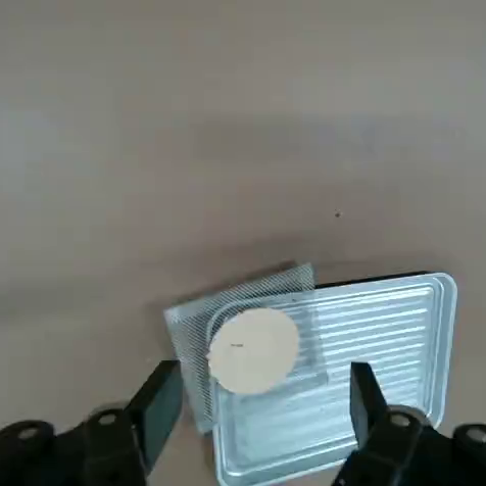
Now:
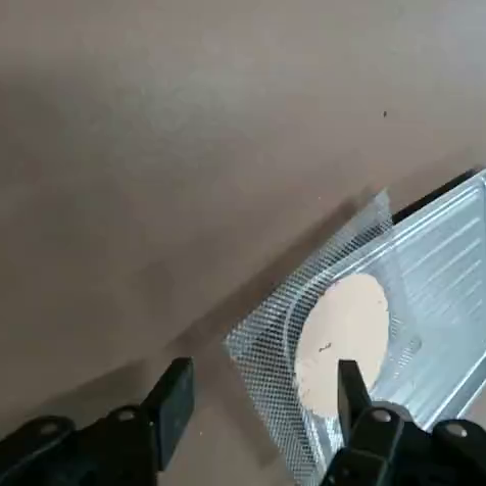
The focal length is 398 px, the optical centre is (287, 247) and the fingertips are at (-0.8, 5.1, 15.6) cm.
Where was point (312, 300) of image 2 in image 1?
[233, 314]
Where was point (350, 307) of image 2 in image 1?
[263, 329]
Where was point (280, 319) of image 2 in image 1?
[206, 315]
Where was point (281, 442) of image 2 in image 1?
[191, 390]
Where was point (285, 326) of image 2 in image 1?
[210, 321]
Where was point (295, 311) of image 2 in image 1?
[220, 316]
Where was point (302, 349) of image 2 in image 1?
[217, 339]
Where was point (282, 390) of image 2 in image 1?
[198, 357]
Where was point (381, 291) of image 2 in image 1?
[295, 330]
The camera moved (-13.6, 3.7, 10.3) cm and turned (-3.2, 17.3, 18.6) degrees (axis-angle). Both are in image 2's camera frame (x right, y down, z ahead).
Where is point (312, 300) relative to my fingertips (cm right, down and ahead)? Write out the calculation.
Match in image 1: (233, 314)
Lens distortion: small
With the camera's turn undone = (233, 314) rotated by (3.2, -17.3, -18.6) degrees = (128, 331)
Parallax in x = 128 − 312 = -184 px
Pixels from centre = 128 − 287 = -159 px
Depth = (focal length × move right − pixels from centre × move ahead) ÷ parallax = (398 × (-13.6) − (-159) × 10.3) ÷ (-184) = (-5412.8 − (-1637.7)) ÷ (-184) = -3775.1 ÷ (-184) = 20.5 cm
Right of the camera = (x − centre x) × depth ÷ focal length = (312 − 287) × 20.5 ÷ 398 = 1.3 cm
Down from the camera = (y − centre y) × depth ÷ focal length = (300 − 247) × 20.5 ÷ 398 = 2.7 cm
From the fingertips = (right, down, depth) − fingertips = (1.3, 2.7, 20.5) − (-0.8, 5.1, 15.6) = (2.1, -2.4, 4.9) cm
Between the fingers? no
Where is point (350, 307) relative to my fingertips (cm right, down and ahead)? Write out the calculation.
Match in image 1: (263, 329)
Lens distortion: small
With the camera's turn undone = (263, 329) rotated by (3.2, -17.3, -18.6) degrees = (165, 334)
Parallax in x = 165 − 350 = -185 px
Pixels from centre = 165 − 287 = -122 px
Depth = (focal length × move right − pixels from centre × move ahead) ÷ parallax = (398 × (-13.6) − (-122) × 10.3) ÷ (-185) = (-5412.8 − (-1256.6)) ÷ (-185) = -4156.2 ÷ (-185) = 22.5 cm
Right of the camera = (x − centre x) × depth ÷ focal length = (350 − 287) × 22.5 ÷ 398 = 3.6 cm
Down from the camera = (y − centre y) × depth ÷ focal length = (307 − 247) × 22.5 ÷ 398 = 3.4 cm
From the fingertips = (right, down, depth) − fingertips = (3.6, 3.4, 22.5) − (-0.8, 5.1, 15.6) = (4.4, -1.7, 6.9) cm
Between the fingers? no
